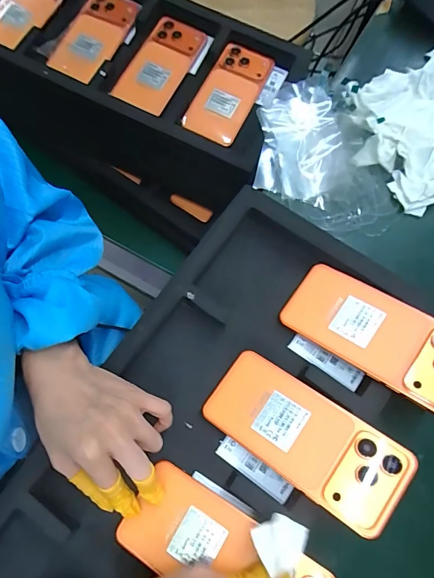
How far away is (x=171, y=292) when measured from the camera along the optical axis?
13.83 inches

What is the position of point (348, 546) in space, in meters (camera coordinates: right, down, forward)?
(0.113, 0.226, 0.317)

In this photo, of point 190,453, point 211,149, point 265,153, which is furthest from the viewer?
point 211,149

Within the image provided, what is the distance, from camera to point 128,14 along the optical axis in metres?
0.554

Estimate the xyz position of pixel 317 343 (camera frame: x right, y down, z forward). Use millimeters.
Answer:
(91, 53, 356)

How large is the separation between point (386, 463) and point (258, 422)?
0.102m

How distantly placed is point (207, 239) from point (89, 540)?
297mm

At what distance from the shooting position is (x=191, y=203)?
2.029 feet

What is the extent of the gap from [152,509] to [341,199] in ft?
1.200

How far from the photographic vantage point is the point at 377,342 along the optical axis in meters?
0.344

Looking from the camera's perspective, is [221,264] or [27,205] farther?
[221,264]

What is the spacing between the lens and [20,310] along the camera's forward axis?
28.3 cm

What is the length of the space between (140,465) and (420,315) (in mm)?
275

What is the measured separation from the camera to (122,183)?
2.001ft

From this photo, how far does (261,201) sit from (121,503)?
310 millimetres

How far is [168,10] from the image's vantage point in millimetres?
566

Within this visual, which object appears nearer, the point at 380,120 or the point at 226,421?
the point at 226,421

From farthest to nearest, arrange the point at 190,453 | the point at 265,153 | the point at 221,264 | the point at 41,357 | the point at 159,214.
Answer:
the point at 159,214, the point at 265,153, the point at 221,264, the point at 190,453, the point at 41,357

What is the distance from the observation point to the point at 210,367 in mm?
349

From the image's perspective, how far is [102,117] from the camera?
51.7 centimetres

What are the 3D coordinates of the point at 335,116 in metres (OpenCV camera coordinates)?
(0.130, -0.192, 0.465)

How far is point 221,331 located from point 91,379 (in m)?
0.127

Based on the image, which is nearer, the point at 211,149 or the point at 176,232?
the point at 211,149
